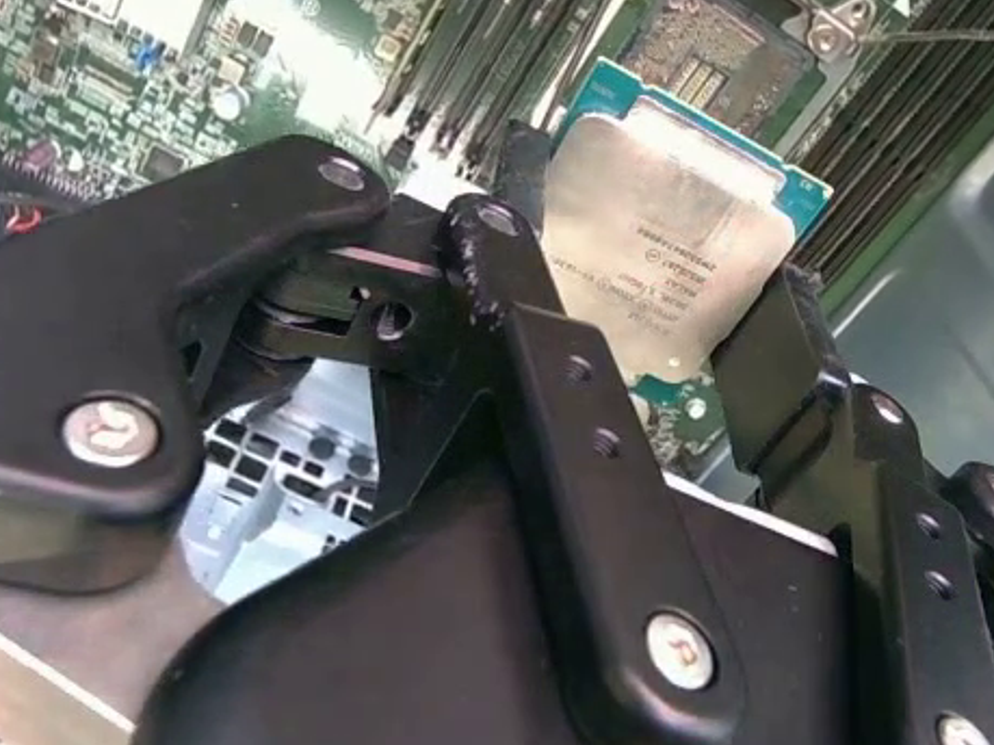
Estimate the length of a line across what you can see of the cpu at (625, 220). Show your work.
Actual size ≈ 4.1 cm
Edges: (548, 174), (754, 298)
Size in pixels = √((754 - 548)² + (298 - 174)²) = 240 px
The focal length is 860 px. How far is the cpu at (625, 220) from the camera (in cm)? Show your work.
Depth = focal length · actual size / size in pixels = 860 · 4.1 / 240 = 14.7 cm
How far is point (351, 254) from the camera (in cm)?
9.9
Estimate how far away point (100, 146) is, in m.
0.28
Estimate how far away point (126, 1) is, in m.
0.25
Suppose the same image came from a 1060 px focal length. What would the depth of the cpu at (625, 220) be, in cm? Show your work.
Depth = focal length · actual size / size in pixels = 1060 · 4.1 / 240 = 18.1 cm
